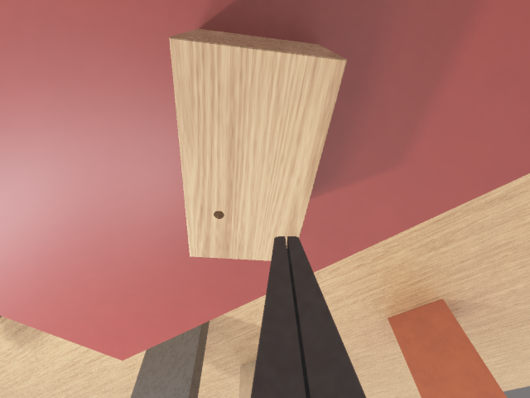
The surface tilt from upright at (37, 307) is 90 deg.
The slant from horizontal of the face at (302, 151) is 0 deg.
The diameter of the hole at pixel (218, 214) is 0.7cm.
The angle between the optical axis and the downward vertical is 36 deg.
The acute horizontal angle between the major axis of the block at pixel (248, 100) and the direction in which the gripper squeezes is 84 deg.
